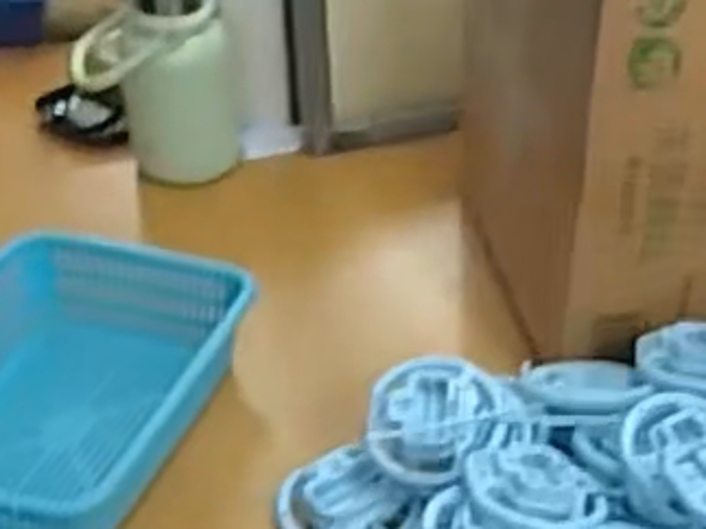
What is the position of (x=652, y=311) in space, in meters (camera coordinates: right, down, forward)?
(0.244, 0.037, 1.031)

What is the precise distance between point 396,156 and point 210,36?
219mm

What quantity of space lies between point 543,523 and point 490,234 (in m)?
0.462

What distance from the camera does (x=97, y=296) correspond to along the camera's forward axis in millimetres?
1168

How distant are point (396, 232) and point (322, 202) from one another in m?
0.086

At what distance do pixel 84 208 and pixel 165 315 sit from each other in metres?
0.296

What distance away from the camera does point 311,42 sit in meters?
1.421

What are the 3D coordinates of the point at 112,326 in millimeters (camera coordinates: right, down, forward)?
(-204, 56, 1178)

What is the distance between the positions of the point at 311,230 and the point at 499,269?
260mm

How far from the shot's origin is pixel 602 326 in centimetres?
103.1

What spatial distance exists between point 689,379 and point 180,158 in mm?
637

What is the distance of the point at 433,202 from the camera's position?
1.389 meters

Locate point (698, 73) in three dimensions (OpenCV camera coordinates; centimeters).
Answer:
(25.4, -14.2, 93.6)

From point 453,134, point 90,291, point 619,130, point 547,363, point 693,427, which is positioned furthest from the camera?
point 453,134

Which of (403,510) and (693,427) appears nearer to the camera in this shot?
(693,427)

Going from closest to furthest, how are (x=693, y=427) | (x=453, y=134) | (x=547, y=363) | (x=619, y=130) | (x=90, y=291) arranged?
(x=693, y=427), (x=619, y=130), (x=547, y=363), (x=90, y=291), (x=453, y=134)

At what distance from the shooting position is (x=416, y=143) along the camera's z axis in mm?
1387

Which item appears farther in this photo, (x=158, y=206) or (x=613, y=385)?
(x=158, y=206)

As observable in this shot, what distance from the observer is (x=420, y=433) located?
94.2 cm

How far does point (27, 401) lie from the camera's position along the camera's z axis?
111.5 cm

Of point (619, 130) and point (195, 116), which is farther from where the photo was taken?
point (195, 116)

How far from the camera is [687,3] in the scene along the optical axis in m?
0.908

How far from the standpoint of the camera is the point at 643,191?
0.978 m
